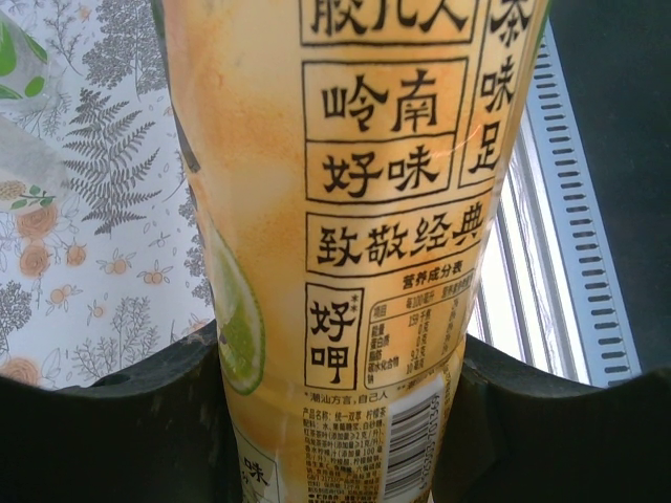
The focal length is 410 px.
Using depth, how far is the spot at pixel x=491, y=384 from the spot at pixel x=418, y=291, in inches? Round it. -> Around 1in.
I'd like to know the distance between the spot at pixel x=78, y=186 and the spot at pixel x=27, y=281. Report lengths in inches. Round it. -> Around 4in.
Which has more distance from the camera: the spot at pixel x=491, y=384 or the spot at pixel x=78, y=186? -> The spot at pixel x=78, y=186.
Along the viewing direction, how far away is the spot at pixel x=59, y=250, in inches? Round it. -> Around 15in.
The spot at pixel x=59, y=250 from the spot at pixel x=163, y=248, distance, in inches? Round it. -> Around 4in.
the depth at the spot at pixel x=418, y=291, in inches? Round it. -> Around 3in.
